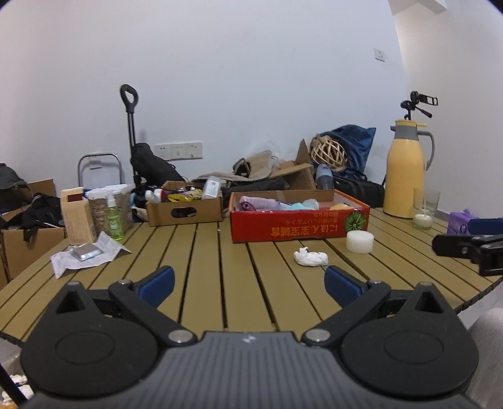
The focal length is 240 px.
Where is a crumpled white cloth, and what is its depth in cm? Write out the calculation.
Pixel: (310, 256)
Edges: (293, 256), (328, 256)
Size in the image = 328 - 293 = 35 px
True size ~ 6.3 cm
Distance from the camera = focal length * true size / size in the image = 240 * 6.3 / 35 = 43.2 cm
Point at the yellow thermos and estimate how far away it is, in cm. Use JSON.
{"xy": [406, 179], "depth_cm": 59.5}
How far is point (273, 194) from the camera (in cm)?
70.3
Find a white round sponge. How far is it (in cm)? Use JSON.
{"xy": [360, 241], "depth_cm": 42.1}
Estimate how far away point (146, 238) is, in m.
0.547
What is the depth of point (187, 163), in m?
1.181
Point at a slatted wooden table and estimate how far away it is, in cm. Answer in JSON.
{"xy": [204, 267], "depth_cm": 40.4}
